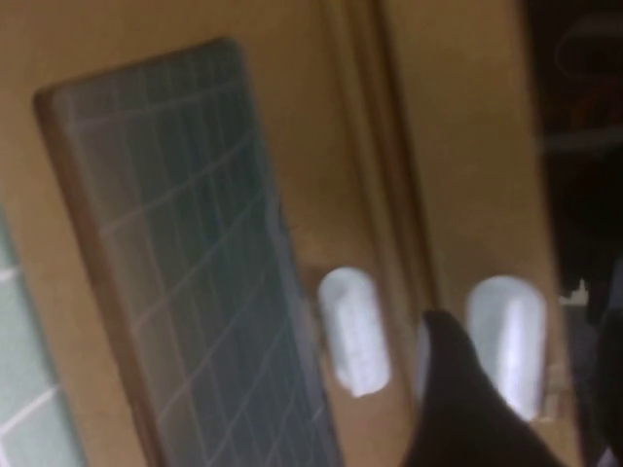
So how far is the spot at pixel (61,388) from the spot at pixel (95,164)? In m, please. 0.096 metres
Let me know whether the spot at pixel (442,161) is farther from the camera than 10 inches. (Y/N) N
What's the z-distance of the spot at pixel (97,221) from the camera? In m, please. 0.197 metres
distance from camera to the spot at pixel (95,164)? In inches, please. 7.7 inches
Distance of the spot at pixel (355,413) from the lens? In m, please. 0.185 metres
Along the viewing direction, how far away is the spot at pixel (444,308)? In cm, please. 15.9 centimetres
